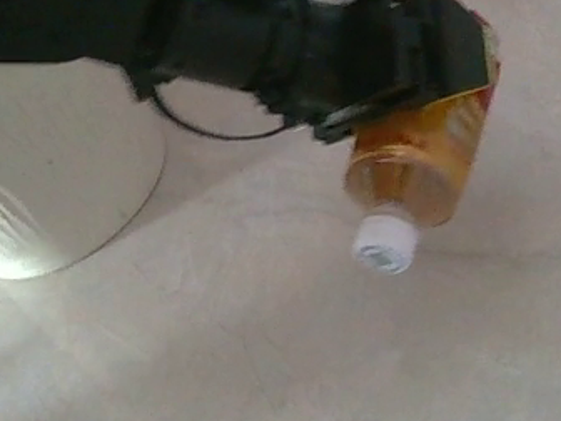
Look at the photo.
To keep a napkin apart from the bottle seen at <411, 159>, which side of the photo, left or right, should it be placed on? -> left
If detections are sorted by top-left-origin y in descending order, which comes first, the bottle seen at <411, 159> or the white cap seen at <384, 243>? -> the white cap
